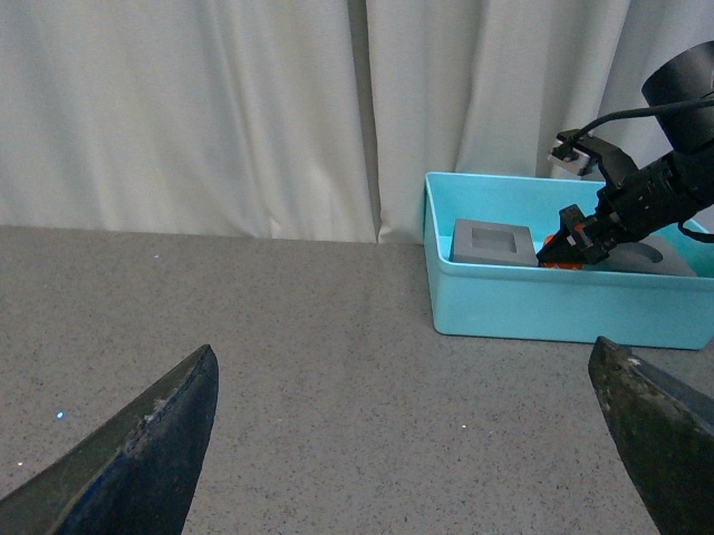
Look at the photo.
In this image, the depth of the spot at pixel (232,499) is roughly 34.2 centimetres.
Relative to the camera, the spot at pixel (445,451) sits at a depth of 38.1 centimetres.
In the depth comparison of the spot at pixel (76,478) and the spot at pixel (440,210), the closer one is the spot at pixel (76,478).
